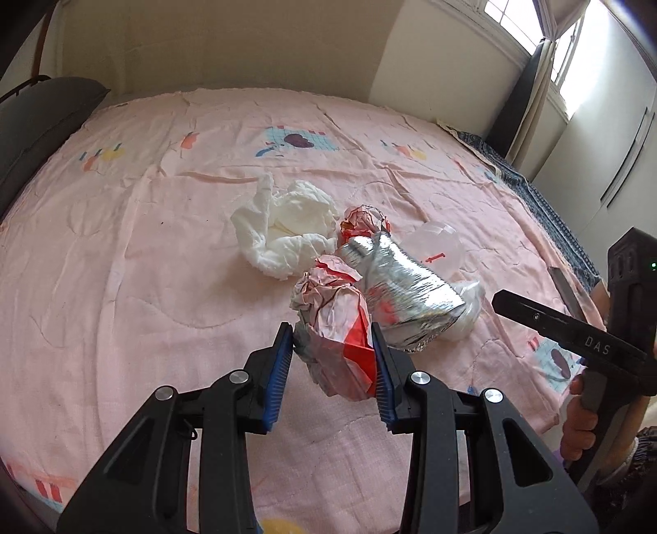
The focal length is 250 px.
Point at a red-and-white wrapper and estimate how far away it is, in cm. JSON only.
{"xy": [331, 330], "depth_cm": 9.4}
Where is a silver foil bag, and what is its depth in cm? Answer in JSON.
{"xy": [414, 304], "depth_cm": 14.6}
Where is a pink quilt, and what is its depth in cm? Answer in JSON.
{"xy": [128, 290], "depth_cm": 15.5}
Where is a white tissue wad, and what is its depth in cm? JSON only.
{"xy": [286, 229], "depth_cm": 19.7}
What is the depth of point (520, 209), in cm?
50.2
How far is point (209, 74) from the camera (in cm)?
56.5
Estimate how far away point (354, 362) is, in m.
0.093
